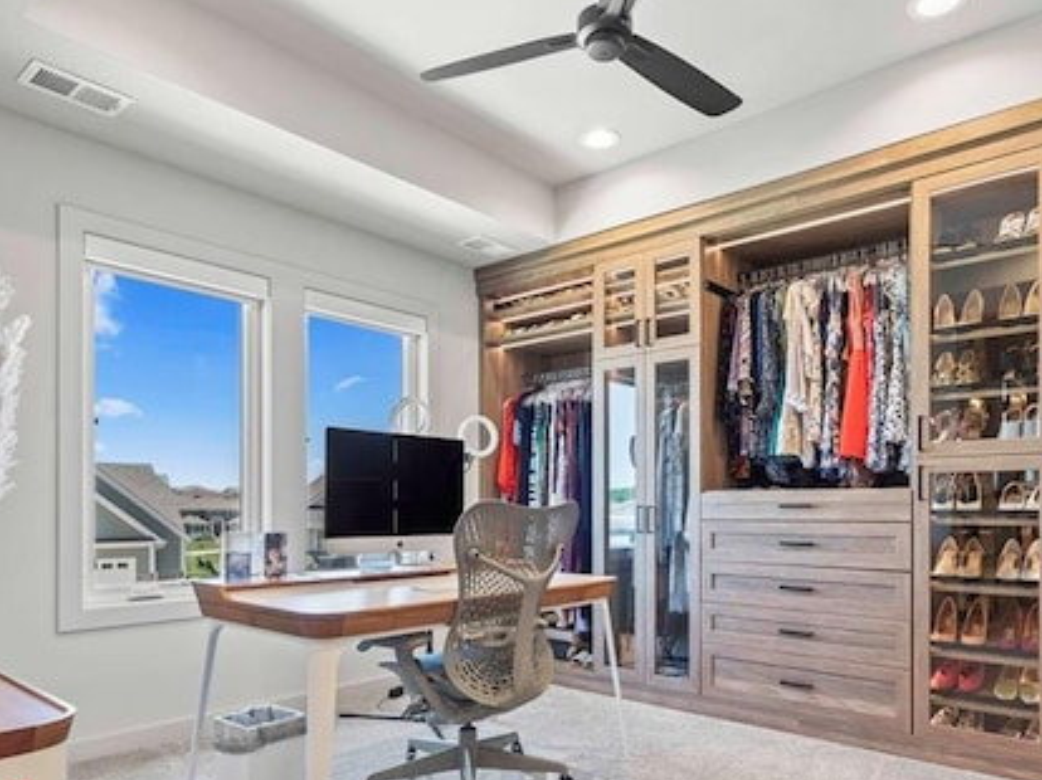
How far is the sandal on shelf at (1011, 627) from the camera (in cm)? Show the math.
Edges: (1011, 598), (1011, 655)
Physical size ≈ 22.6 cm
Apparent size = 655 − 598 = 57 px
Focal length ≈ 770 px
Distance = focal length × physical size ÷ apparent size = 770 × 22.6 ÷ 57 = 305.3 cm
